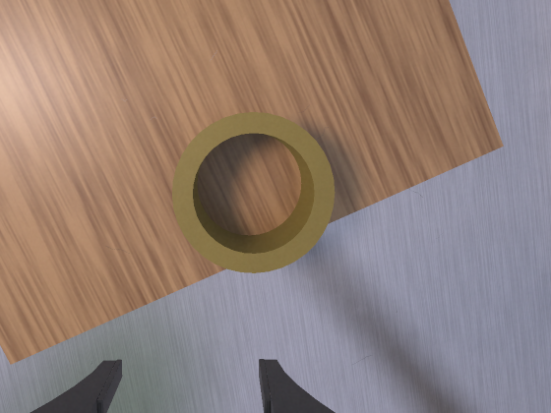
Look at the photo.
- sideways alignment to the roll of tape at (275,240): right by 4 centimetres
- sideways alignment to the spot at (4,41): left by 14 centimetres
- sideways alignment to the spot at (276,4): right by 5 centimetres
